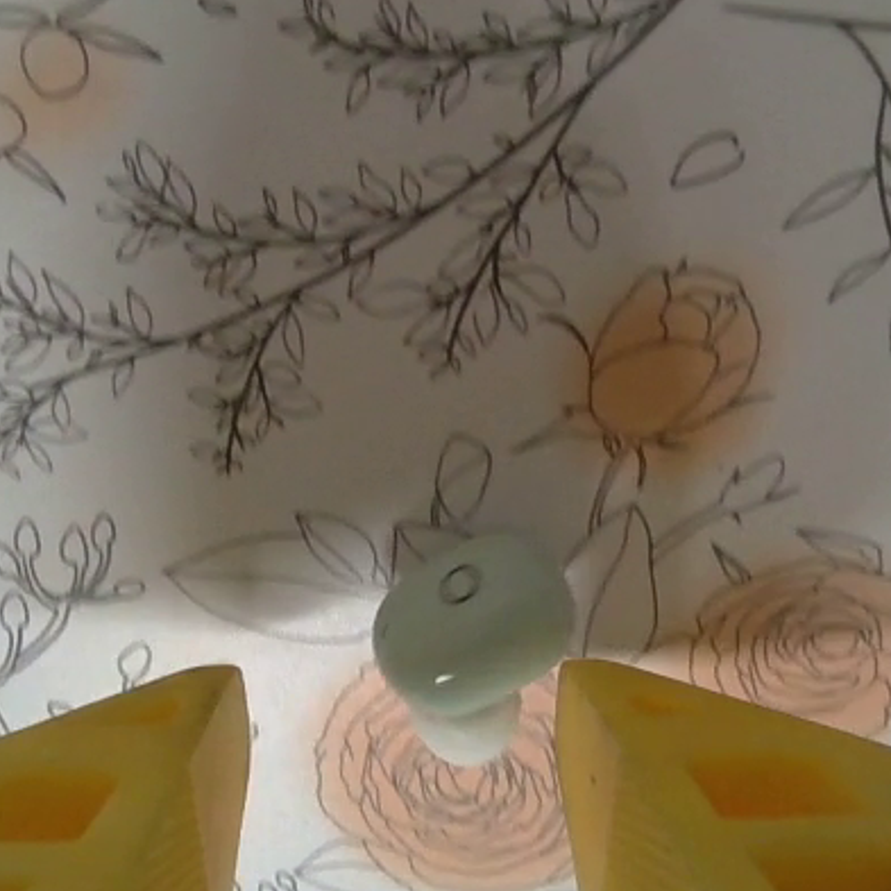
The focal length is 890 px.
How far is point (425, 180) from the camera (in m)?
0.086
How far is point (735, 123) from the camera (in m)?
0.082
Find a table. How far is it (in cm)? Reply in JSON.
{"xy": [3, 393], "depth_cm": 9.7}
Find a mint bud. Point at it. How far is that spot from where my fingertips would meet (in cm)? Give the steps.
Where the fingertips would meet: at (403, 703), depth ≈ 9.3 cm
Mint bud: at (474, 651), depth ≈ 8.9 cm
Forward = object depth - fingertip depth = 8.9 - 9.3 = -0.4 cm
Right of the fingertips ≈ 0.7 cm
Down from the fingertips ≈ -0.7 cm
Distance = sqrt(forward^2 + right^2 + down^2) = sqrt((-0.4)^2 + 0.7^2 + (-0.7)^2) = 1.1 cm
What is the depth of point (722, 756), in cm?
7.1
